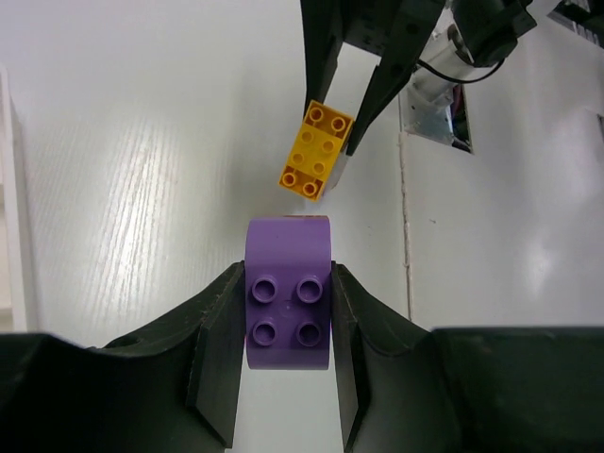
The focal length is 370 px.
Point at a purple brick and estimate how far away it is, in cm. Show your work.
Location: (288, 249)
Edge pixels: (287, 217), (287, 368)
Span in pixels = 368 - 217 = 151 px
Physical span ~ 5.8 cm
Distance = focal length * physical span / span in pixels = 370 * 5.8 / 151 = 14.2 cm
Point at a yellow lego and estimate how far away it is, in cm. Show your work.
Location: (324, 132)
Edge pixels: (299, 194), (333, 109)
Span in pixels = sqrt((333 - 299)**2 + (194 - 109)**2) = 92 px
Physical span ~ 6.3 cm
Distance = focal length * physical span / span in pixels = 370 * 6.3 / 92 = 25.3 cm
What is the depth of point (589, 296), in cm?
56.3
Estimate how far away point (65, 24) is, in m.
0.347
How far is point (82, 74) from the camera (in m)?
0.341
